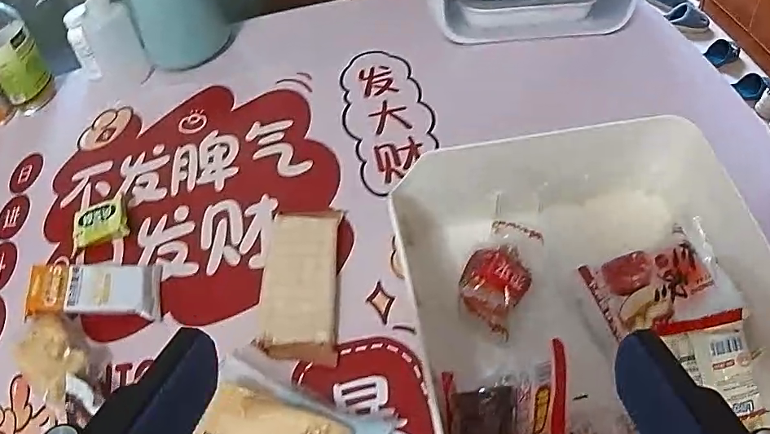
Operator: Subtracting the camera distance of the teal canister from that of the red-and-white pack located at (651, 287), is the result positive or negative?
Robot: negative
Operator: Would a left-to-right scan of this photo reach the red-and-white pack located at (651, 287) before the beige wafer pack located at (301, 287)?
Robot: no
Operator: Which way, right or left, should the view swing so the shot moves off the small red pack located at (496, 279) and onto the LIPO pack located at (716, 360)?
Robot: right
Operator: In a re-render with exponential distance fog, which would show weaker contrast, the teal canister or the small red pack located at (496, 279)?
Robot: the teal canister
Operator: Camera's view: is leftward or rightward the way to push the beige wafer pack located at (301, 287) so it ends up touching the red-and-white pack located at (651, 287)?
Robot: rightward
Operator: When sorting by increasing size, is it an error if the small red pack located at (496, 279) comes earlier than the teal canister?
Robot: no
